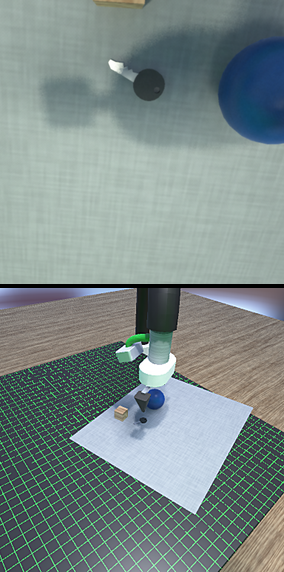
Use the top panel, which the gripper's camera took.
1. The ball near (273, 90) within 4 centimetres of the fingers' ends?
no
2. Estimate the vertical offset, in the tool frame, from the end-effector axis to the key near (142, 80). (in cm) Use signs: + is down.
-3.2
3. Side offset from my fingertips to the key near (142, 80)? (in cm) Positive means left.
-0.4
